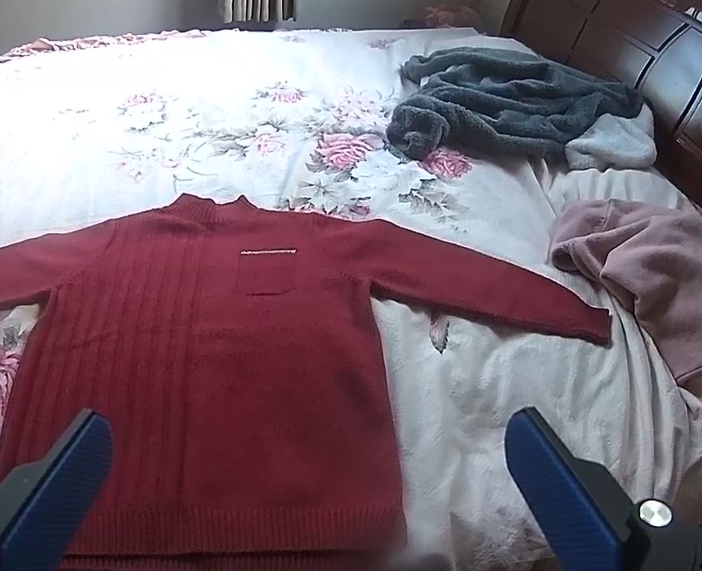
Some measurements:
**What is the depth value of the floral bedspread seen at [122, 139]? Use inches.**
37.5 inches

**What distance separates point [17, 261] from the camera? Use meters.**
0.625 meters

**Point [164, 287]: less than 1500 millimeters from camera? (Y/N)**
Y

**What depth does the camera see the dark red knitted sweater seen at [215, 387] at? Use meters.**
0.535 meters

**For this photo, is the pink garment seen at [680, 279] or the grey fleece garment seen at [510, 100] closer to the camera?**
the pink garment

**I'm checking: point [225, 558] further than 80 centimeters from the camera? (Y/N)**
N

